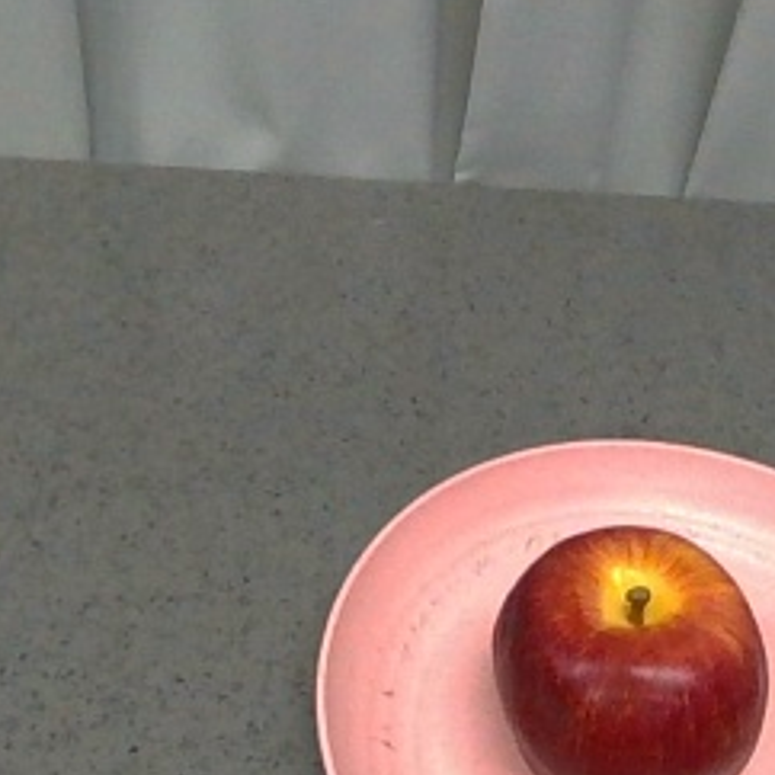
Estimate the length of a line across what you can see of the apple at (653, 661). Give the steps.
True size ≈ 7.4 cm
Edges: (514, 731), (752, 612)
Apparent size = √((752 - 514)² + (731 - 612)²) = 266 px
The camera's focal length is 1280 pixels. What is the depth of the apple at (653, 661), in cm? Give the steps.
Depth = focal length × true size / apparent size = 1280 × 7.4 / 266 = 35.6 cm
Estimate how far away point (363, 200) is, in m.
0.691
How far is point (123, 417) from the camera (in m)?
0.532
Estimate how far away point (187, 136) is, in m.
0.711
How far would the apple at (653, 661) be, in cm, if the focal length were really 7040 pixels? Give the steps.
Depth = focal length × true size / apparent size = 7040 × 7.4 / 266 = 195.8 cm
